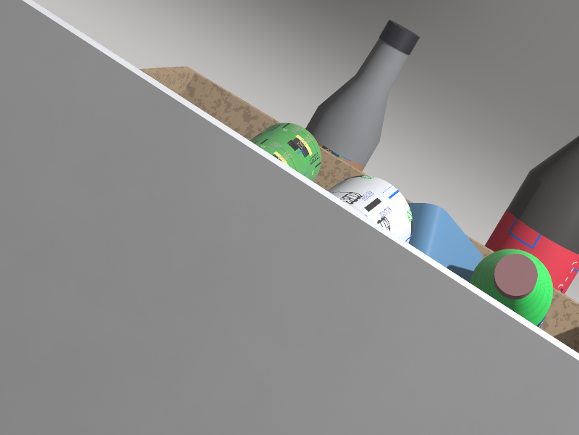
The surface at [334, 139] from the surface at [547, 258], distance? (in metres) -> approximately 0.21 m
For the surface at [334, 139] and the surface at [260, 394], whose distance to the camera is larger? -> the surface at [334, 139]
camera to the surface at [341, 237] distance pls
(in metres) -> approximately 1.09 m
What's the 3D distance the surface at [569, 261] to the surface at [315, 126]? (in metres) -> approximately 0.24 m
quick q: the surface at [315, 126] under 2.1 m from the cam? (Y/N) -> Y
